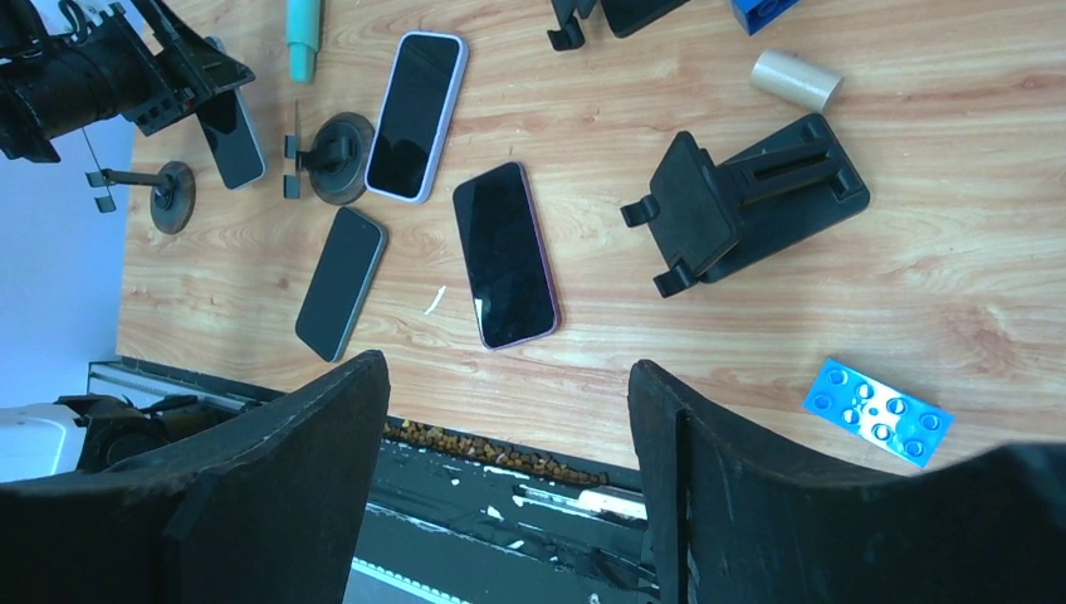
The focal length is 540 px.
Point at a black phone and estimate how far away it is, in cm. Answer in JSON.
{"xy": [357, 238], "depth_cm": 52.1}
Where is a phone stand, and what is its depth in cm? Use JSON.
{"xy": [727, 213], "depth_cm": 27.5}
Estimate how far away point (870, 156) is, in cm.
32.9
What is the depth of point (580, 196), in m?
0.420
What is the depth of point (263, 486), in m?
0.081
